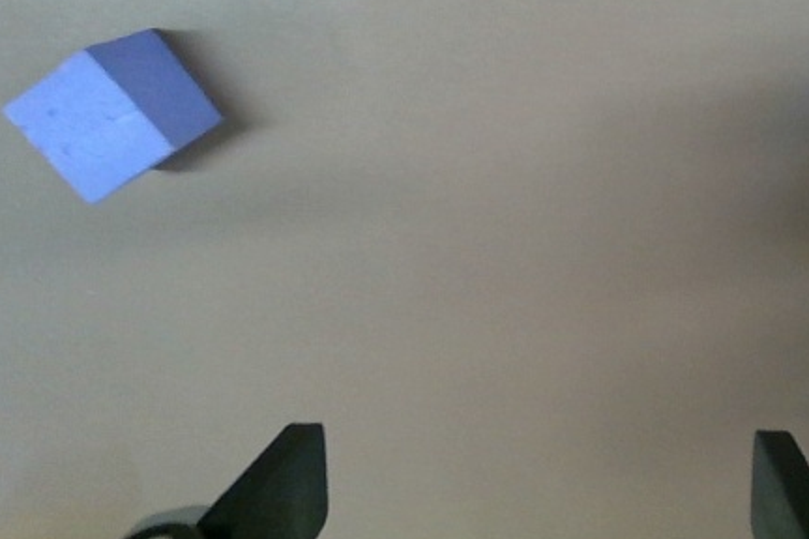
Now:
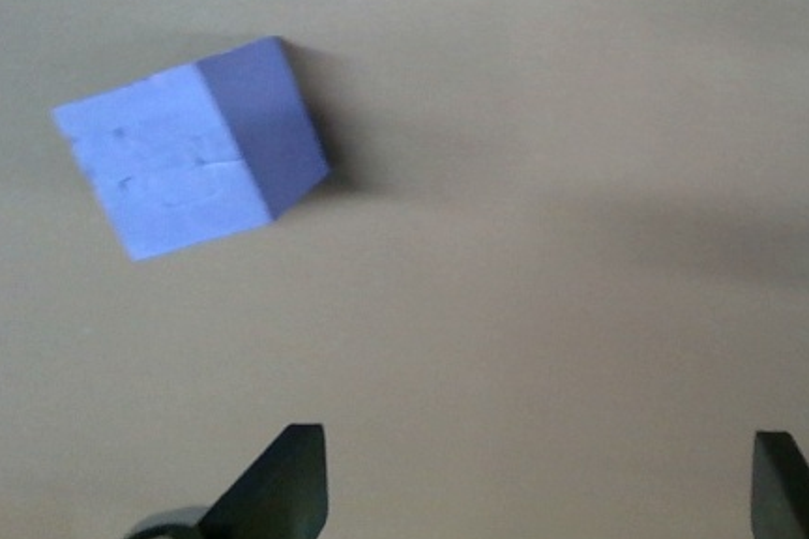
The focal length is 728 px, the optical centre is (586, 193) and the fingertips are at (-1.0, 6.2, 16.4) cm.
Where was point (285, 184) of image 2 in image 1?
[181, 124]
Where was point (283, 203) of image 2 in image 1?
[181, 137]
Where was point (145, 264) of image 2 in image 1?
[99, 209]
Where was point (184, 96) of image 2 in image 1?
[85, 74]
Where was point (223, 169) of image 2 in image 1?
[128, 119]
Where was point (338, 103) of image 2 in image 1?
[213, 68]
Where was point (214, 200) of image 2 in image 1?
[129, 144]
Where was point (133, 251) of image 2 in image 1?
[87, 198]
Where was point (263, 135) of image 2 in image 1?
[154, 93]
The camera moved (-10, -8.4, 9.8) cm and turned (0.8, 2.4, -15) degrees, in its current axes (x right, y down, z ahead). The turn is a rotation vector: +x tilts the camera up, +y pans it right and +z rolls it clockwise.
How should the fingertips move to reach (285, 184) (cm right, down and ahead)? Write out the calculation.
In image 1: (181, 124)
Lens distortion: small
Without the rotation = (181, 124) rotated by (-0.8, -2.4, 15) degrees = (173, 24)
Parallax in y = 24 - 184 = -160 px
Pixels from centre = 24 - 193 = -169 px
Depth = (focal length × move down - pixels from centre × move ahead) / parallax = (728 × (-8.4) - (-169) × 9.8) / (-160) = (-6115.2 - (-1656.2)) / (-160) = -4459 / (-160) = 27.9 cm
Right of the camera = (x - centre x) × depth / focal length = (285 - 586) × 27.9 / 728 = -11.5 cm
Down from the camera = (y - centre y) × depth / focal length = (184 - 193) × 27.9 / 728 = -0.3 cm
From the fingertips = (right, down, depth) - fingertips = (-11.5, -0.3, 27.9) - (-1.0, 6.2, 16.4) = (-10.5, -6.5, 11.5) cm
Between the fingers? no
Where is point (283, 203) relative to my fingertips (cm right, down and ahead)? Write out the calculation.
In image 1: (181, 137)
Lens distortion: small
Without the rotation = (181, 137) rotated by (-0.8, -2.4, 15) degrees = (169, 37)
Parallax in y = 37 - 203 = -166 px
Pixels from centre = 37 - 193 = -156 px
Depth = (focal length × move down - pixels from centre × move ahead) / parallax = (728 × (-8.4) - (-156) × 9.8) / (-166) = (-6115.2 - (-1528.8)) / (-166) = -4586.4 / (-166) = 27.6 cm
Right of the camera = (x - centre x) × depth / focal length = (283 - 586) × 27.6 / 728 = -11.5 cm
Down from the camera = (y - centre y) × depth / focal length = (203 - 193) × 27.6 / 728 = 0.4 cm
From the fingertips = (right, down, depth) - fingertips = (-11.5, 0.4, 27.6) - (-1.0, 6.2, 16.4) = (-10.5, -5.8, 11.2) cm
Between the fingers? no
